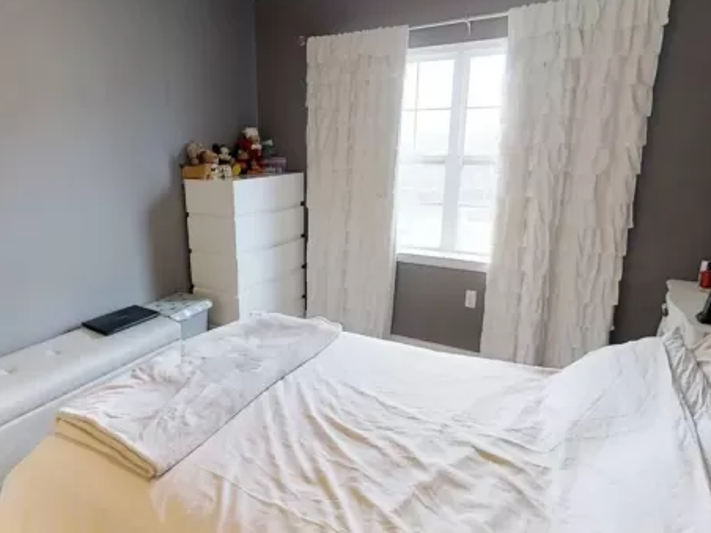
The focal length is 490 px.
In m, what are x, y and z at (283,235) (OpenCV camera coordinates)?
(-0.52, -0.21, 3.41)

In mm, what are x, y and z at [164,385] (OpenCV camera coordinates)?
(-629, 392, 1530)

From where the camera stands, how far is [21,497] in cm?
120

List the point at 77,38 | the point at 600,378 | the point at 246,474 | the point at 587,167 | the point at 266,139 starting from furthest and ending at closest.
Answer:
the point at 266,139
the point at 587,167
the point at 77,38
the point at 600,378
the point at 246,474

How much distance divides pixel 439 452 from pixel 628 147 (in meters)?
2.04

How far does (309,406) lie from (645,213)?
216 centimetres

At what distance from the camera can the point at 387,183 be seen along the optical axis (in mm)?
3202

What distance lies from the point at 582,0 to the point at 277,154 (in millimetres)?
1997

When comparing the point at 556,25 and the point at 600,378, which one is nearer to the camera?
the point at 600,378

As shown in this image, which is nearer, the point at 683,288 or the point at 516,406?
the point at 516,406

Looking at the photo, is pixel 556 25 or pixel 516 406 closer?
pixel 516 406

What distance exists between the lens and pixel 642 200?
2741 millimetres

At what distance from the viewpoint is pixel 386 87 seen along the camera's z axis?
3.12 m

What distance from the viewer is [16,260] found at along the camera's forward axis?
7.03 ft

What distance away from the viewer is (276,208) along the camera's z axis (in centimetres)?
329

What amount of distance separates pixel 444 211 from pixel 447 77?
2.65 ft

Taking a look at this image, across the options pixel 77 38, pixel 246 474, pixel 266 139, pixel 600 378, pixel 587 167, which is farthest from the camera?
pixel 266 139

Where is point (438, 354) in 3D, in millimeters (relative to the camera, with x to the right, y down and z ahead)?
(318, 355, 1989)

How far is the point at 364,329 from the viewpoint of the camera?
3.44m

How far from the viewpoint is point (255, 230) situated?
10.2 ft

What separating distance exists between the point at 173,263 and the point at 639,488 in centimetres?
271

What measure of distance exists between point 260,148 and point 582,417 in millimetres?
2716

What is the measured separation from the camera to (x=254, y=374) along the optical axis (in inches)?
64.3
